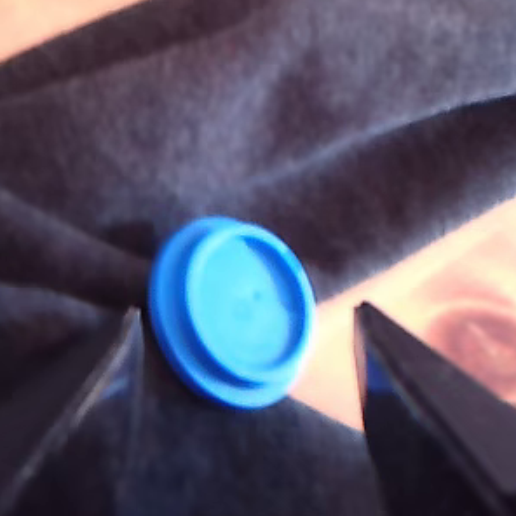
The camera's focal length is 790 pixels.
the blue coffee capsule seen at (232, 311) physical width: 3.1 cm
